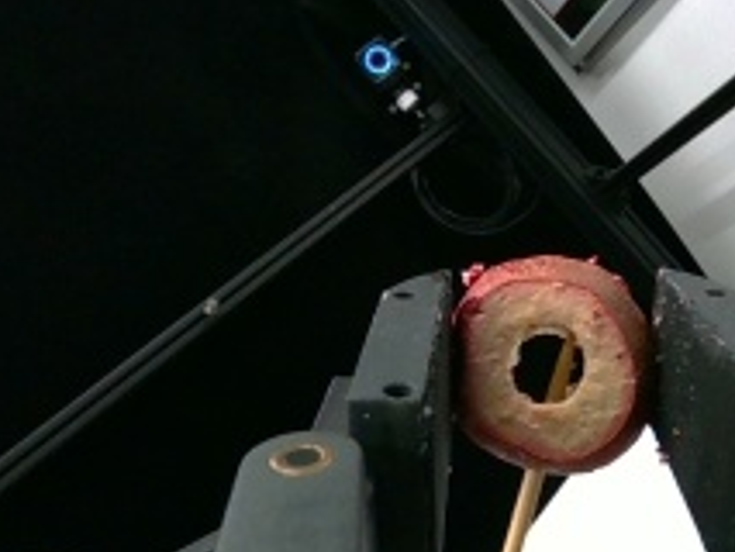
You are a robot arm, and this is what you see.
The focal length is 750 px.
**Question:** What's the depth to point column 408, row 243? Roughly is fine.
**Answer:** Approximately 5 ft.

